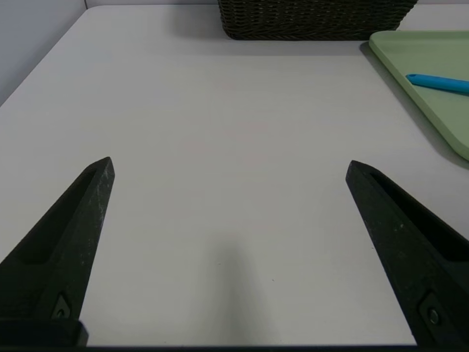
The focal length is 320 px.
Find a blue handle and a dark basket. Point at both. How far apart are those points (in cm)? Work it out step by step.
Blue handle: at (436, 82), depth ≈ 32.8 cm
Dark basket: at (266, 20), depth ≈ 40.9 cm
Difference in the image plane ≈ 19.4 cm
Depth difference = 40.9 - 32.8 = 8.1 cm
Total distance = sqrt(difference in the image plane^2 + depth difference^2) = sqrt(19.4^2 + 8.1^2) = 21.0 cm
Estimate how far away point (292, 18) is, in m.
0.406
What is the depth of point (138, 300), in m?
0.180
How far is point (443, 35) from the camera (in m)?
0.418
